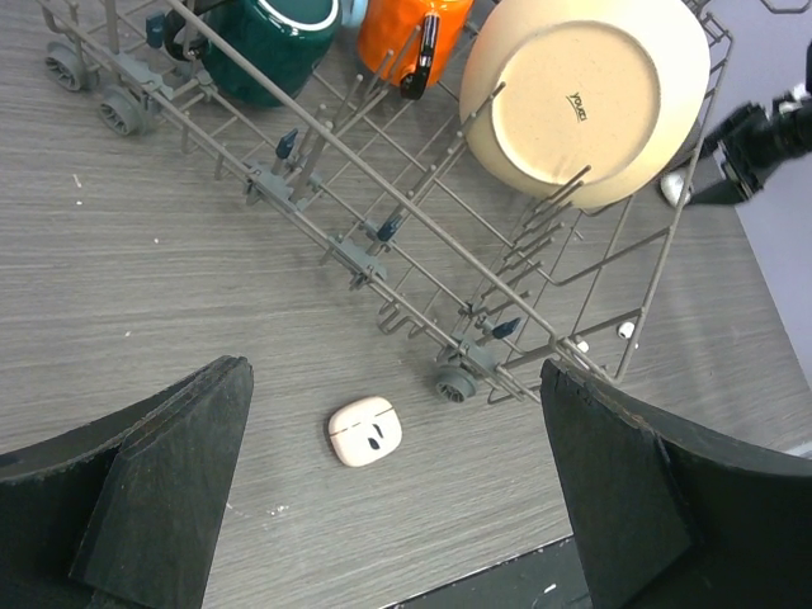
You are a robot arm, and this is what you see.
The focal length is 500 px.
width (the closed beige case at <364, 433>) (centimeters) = 5
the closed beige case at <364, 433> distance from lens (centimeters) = 36
